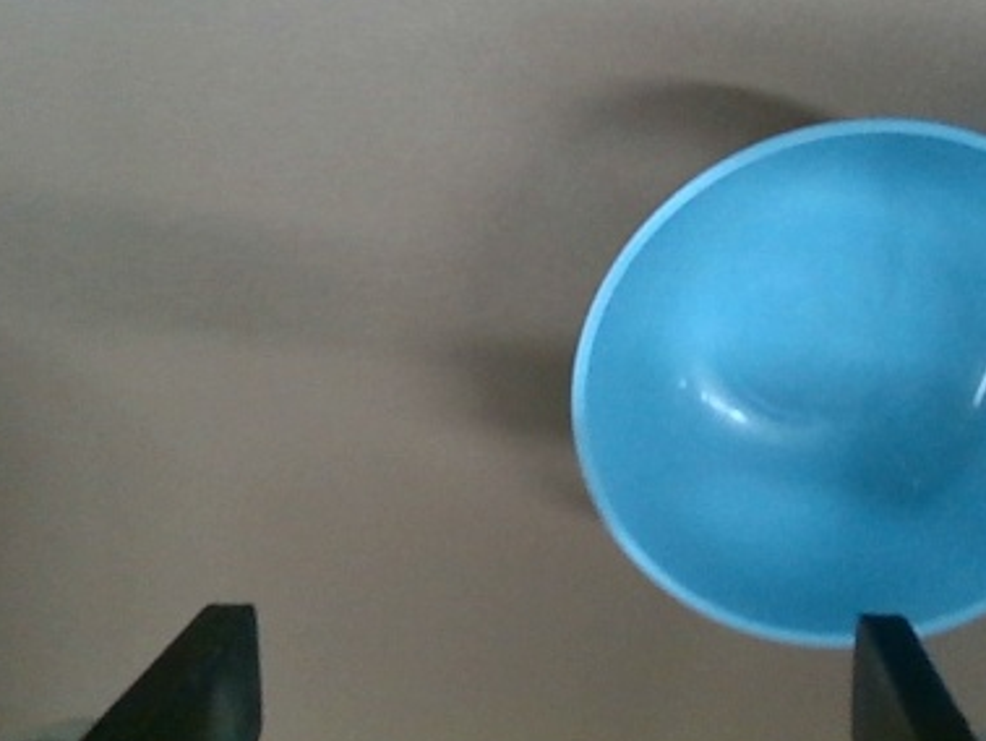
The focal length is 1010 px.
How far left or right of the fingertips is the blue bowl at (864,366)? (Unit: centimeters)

Right by 8.0 cm

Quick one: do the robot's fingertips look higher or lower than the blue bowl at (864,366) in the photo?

Lower

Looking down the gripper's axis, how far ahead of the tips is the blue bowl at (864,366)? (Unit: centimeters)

Around 12.8 cm

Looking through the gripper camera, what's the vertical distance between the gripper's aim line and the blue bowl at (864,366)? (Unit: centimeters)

Up by 2.8 cm

